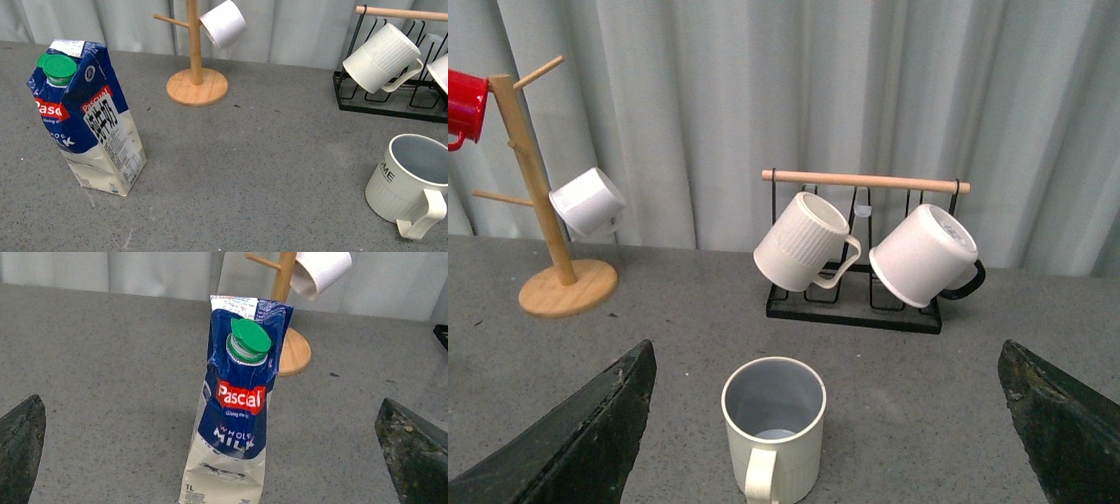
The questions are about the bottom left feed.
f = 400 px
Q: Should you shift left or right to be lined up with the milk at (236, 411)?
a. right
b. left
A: a
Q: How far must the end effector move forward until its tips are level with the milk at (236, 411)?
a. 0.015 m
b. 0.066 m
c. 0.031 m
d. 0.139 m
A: d
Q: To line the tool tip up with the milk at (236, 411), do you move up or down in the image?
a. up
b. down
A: b
